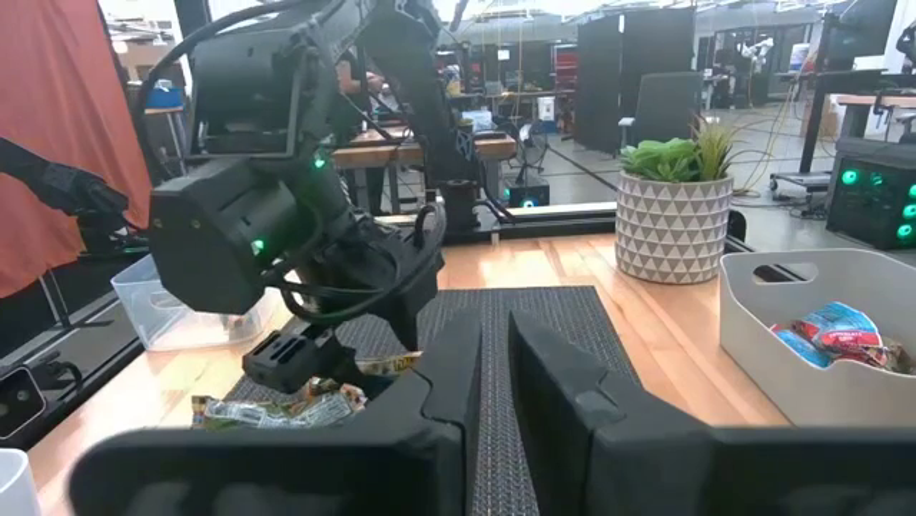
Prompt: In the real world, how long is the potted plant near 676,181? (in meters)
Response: around 0.173 m

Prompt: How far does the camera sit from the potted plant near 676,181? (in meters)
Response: around 0.536 m

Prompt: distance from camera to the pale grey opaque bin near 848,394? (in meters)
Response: around 0.277 m

